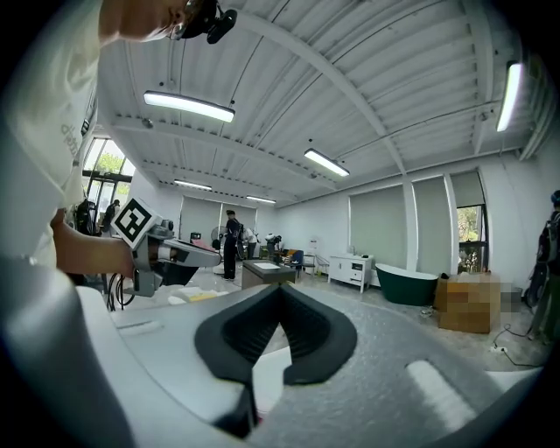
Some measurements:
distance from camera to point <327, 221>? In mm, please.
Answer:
3939 millimeters
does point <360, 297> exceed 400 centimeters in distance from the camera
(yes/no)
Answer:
no
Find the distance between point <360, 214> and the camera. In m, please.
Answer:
3.17 meters
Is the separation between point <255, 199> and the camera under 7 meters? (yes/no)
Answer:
yes
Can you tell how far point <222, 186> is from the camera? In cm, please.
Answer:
423 centimeters
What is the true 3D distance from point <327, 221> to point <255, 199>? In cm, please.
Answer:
260 centimeters
